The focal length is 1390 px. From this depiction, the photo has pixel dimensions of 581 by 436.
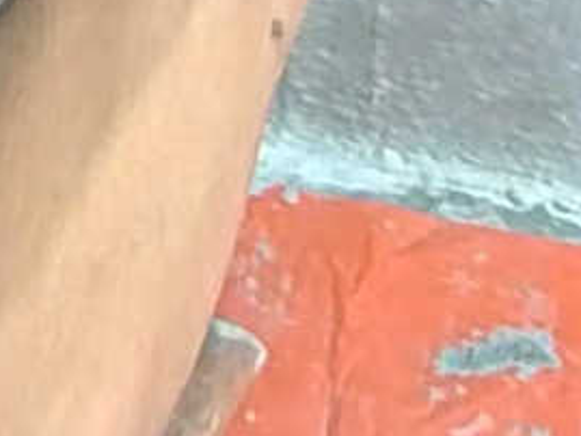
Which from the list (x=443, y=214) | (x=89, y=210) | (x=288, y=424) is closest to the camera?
(x=89, y=210)

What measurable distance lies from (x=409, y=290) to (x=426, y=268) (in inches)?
0.52

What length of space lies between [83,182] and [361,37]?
36.1 centimetres

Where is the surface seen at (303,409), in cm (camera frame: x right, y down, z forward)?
(0.6, 8.3, 59.7)

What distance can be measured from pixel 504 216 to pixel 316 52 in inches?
4.73

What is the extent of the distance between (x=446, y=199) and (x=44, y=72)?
41.8cm

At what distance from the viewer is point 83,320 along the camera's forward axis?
9.19 inches

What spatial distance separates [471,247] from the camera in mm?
637

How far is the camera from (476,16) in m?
0.565

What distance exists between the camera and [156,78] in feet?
0.819

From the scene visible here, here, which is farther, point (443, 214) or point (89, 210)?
point (443, 214)

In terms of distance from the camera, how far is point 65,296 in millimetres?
233

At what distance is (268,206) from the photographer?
65.1 cm

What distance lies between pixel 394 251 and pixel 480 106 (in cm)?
7.8

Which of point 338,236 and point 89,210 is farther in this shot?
point 338,236

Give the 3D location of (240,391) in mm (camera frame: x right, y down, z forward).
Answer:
(-21, 74, 586)

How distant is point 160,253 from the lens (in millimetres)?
246

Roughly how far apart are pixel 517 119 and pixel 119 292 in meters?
0.396

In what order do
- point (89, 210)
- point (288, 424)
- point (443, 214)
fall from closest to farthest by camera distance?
point (89, 210) → point (288, 424) → point (443, 214)

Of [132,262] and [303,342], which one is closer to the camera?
[132,262]

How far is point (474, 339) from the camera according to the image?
0.614 metres

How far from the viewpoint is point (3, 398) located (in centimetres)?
22.4

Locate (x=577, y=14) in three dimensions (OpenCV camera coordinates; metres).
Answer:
(0.112, -0.079, 0.551)
